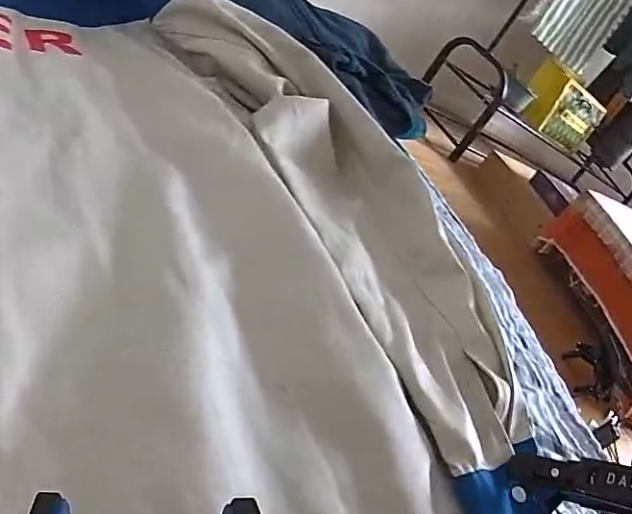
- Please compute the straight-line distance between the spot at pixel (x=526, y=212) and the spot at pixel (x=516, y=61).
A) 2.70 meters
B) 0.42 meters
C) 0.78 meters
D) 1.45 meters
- C) 0.78 meters
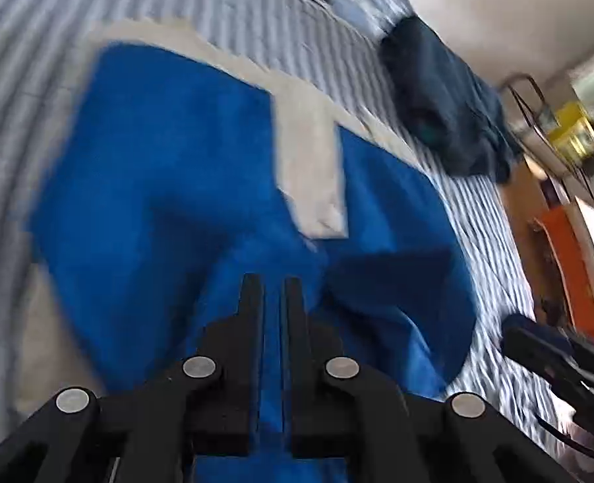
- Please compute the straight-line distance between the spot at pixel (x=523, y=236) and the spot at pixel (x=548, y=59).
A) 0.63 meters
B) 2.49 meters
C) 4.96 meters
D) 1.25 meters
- D) 1.25 meters
